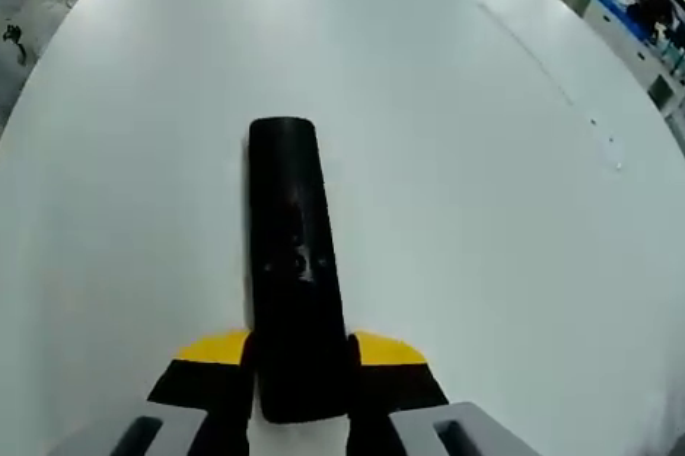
Any idea how wide the long black remote is? Measure in inches. Format: JSON
Answer: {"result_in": 1.4}
